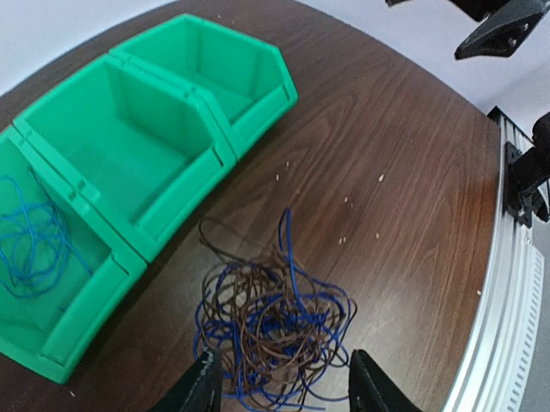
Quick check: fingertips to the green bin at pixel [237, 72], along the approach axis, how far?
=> Approximately 11.7 inches.
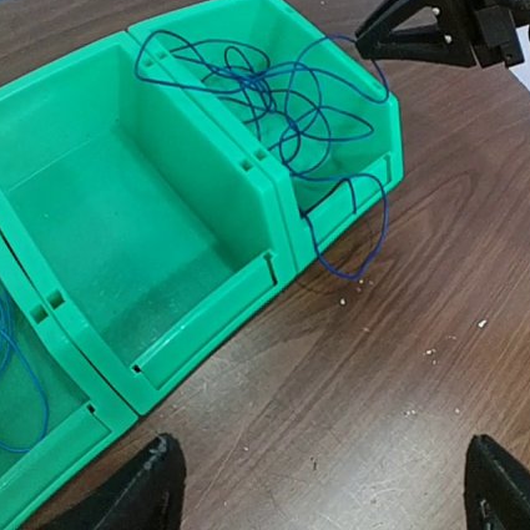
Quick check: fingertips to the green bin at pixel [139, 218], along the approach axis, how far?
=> Approximately 6.8 inches.
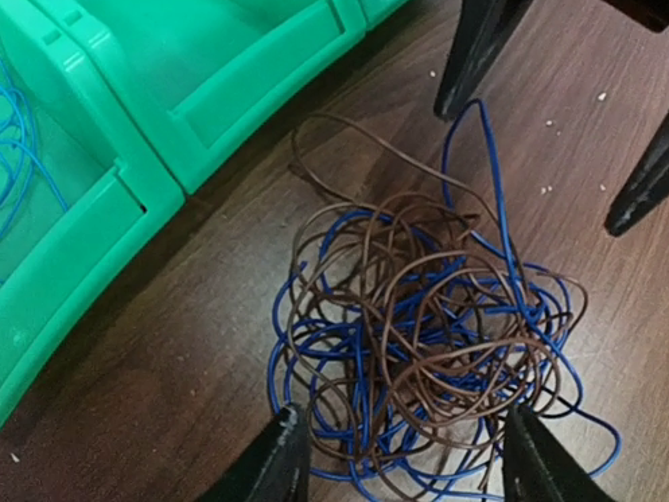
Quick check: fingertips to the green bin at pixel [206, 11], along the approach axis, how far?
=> Approximately 7.4 inches.
